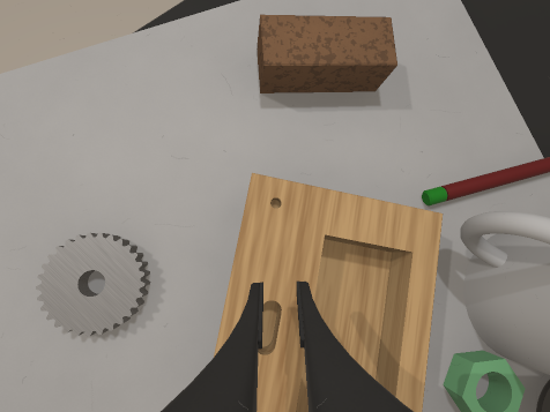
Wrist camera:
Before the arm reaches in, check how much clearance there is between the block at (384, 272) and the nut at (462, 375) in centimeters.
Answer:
3.2 cm
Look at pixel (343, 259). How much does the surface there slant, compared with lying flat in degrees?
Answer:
0°
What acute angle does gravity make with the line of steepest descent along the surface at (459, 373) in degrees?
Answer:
0°
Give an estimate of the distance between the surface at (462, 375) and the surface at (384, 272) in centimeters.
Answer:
6.9 cm
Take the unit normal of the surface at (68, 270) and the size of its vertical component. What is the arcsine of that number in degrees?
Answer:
90°
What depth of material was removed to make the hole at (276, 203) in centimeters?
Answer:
0.6 cm
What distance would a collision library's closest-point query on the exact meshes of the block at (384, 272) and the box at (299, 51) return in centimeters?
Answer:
5.7 cm
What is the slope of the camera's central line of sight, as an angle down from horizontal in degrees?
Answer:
80°
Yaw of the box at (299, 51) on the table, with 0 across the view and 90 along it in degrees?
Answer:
5°
